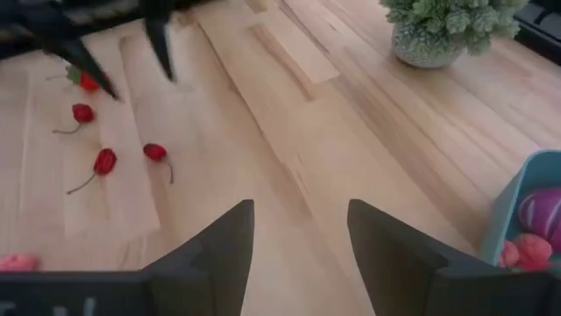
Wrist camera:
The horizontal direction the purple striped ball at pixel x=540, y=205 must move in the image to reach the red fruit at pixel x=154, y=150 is left.
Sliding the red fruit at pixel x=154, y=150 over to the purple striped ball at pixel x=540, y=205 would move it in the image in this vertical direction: down.
